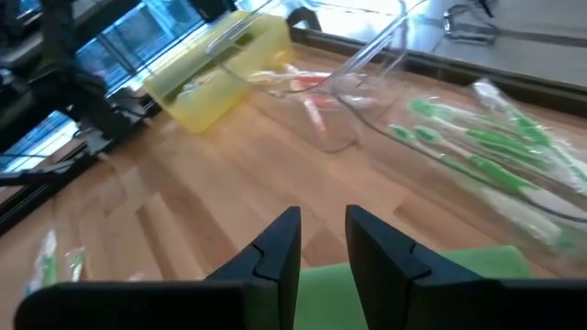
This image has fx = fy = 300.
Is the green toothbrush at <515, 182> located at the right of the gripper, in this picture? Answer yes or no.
Yes

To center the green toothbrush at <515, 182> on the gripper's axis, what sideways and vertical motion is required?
17 cm to the right, then 5 cm down

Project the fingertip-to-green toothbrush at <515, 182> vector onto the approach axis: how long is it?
13 cm

